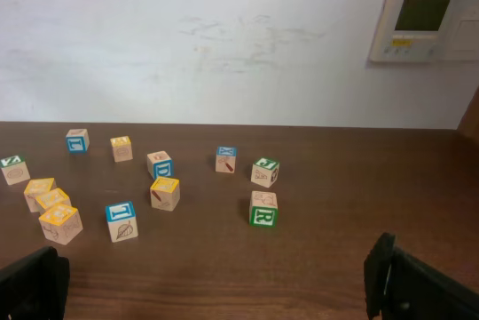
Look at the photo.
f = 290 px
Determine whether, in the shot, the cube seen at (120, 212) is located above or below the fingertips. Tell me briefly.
In the shot, the cube seen at (120, 212) is above the fingertips.
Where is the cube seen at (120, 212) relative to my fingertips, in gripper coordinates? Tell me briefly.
Move 9.3cm to the left, 11.8cm down and 19.7cm forward.
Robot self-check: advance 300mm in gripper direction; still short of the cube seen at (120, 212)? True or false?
False.
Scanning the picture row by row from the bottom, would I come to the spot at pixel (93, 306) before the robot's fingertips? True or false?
True.
